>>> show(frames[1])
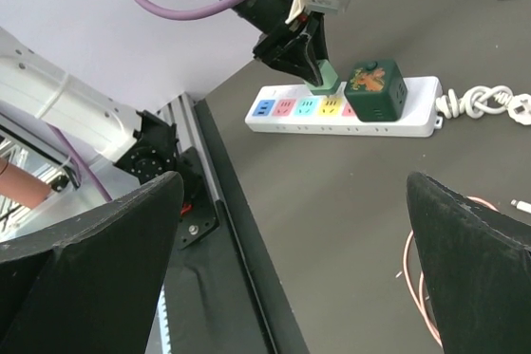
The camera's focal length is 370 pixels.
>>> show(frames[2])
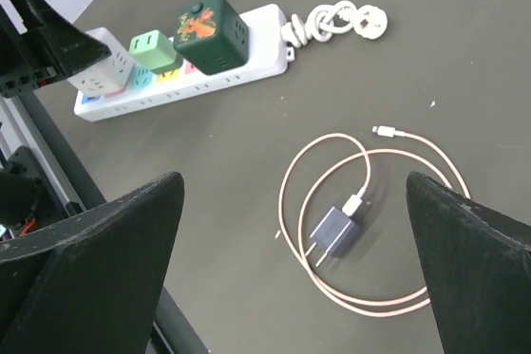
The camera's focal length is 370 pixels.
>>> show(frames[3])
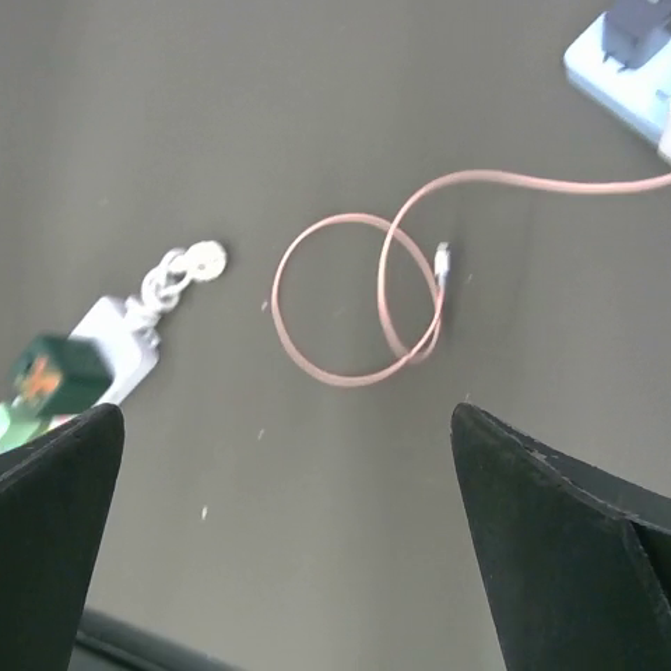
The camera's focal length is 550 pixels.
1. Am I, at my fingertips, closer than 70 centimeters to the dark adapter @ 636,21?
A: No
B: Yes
B: Yes
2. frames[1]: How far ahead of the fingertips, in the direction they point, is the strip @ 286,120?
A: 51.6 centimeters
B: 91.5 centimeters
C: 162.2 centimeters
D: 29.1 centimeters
D: 29.1 centimeters
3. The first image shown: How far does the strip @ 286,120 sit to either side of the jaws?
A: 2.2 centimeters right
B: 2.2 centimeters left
B: 2.2 centimeters left
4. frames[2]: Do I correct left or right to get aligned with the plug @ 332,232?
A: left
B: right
B: right
